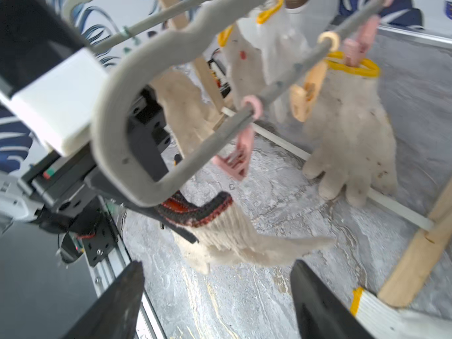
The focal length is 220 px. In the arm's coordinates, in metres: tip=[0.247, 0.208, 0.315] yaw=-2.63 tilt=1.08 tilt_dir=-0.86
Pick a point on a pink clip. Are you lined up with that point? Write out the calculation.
Pink clip: at (356, 46)
Going straight down, the gripper lands at: (287, 297)
Gap right in the image: about 0.113 m
Gap up in the image: about 0.176 m
Image right, in the arm's axes = (cos(yaw), sin(yaw)) = (cos(-2.63), sin(-2.63)) = (-0.872, -0.490)
Image up, in the arm's axes = (-sin(yaw), cos(yaw)) = (0.490, -0.872)
Move = gap right * image right + gap up * image up = 0.113 * (-0.872, -0.490) + 0.176 * (0.490, -0.872) = (-0.012, -0.209) m
Target = tip + move = (0.247, 0.208) + (-0.012, -0.209) = (0.235, -0.001) m
Length of the move = sqrt((-0.012)^2 + (-0.209)^2) = 0.209 m
Lined up (within 0.02 m)? 0.209 >= 0.02, so no
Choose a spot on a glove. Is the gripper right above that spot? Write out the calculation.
Glove: at (343, 100)
Going straight down, the gripper lands at: (287, 297)
Gap right in the image: about 0.110 m
Gap up in the image: about 0.181 m
Image right, in the arm's axes = (cos(yaw), sin(yaw)) = (cos(-2.63), sin(-2.63)) = (-0.872, -0.490)
Image up, in the arm's axes = (-sin(yaw), cos(yaw)) = (0.490, -0.872)
Move = gap right * image right + gap up * image up = 0.110 * (-0.872, -0.490) + 0.181 * (0.490, -0.872) = (-0.007, -0.212) m
Target = tip + move = (0.247, 0.208) + (-0.007, -0.212) = (0.240, -0.004) m
Length of the move = sqrt((-0.007)^2 + (-0.212)^2) = 0.212 m
Lined up (within 0.02 m)? 0.212 >= 0.02, so no
